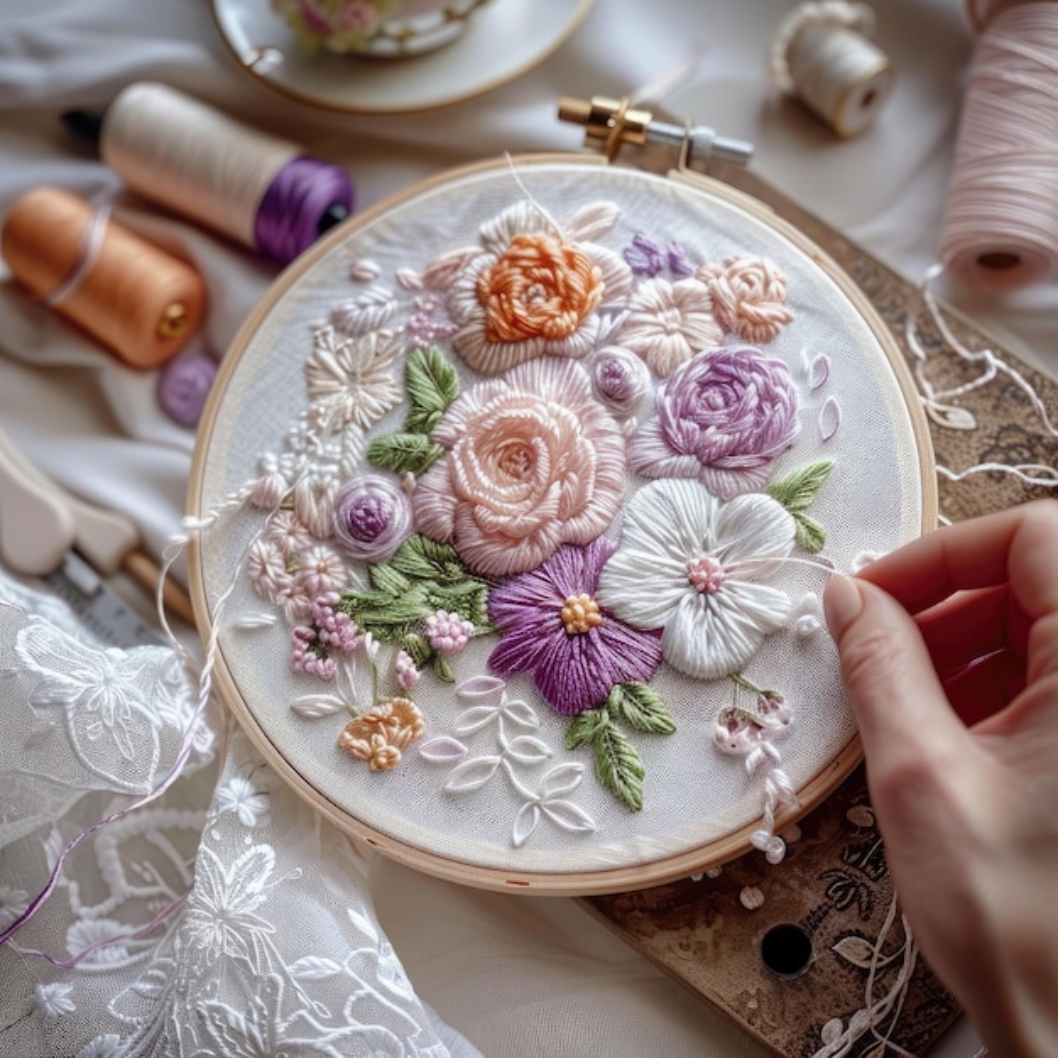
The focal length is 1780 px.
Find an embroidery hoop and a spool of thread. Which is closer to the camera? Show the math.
Embroidery hoop: at (462, 820), depth ≈ 39.7 cm
Spool of thread: at (220, 169), depth ≈ 50.2 cm
Depths: 39.7 < 50.2
Answer: embroidery hoop
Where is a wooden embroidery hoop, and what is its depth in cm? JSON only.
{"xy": [218, 567], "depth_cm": 42.3}
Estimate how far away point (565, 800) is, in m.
0.393
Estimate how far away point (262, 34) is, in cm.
52.3
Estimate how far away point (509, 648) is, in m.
0.402
